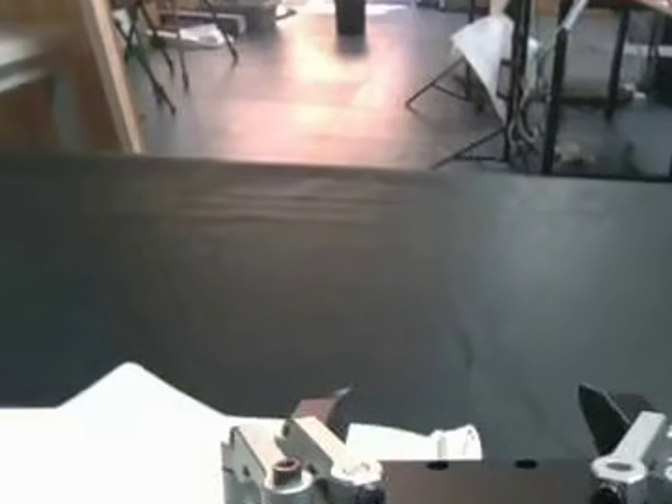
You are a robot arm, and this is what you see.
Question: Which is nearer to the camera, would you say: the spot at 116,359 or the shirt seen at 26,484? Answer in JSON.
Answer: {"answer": "shirt seen at 26,484"}

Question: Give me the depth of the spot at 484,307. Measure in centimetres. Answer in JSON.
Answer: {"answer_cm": 36.6}

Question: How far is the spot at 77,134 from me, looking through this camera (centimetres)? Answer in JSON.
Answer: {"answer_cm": 125.3}

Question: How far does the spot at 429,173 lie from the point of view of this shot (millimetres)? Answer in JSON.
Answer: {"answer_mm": 538}

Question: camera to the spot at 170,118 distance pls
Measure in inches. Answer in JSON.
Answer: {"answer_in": 130.6}

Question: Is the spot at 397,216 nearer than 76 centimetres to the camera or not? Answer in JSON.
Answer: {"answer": true}

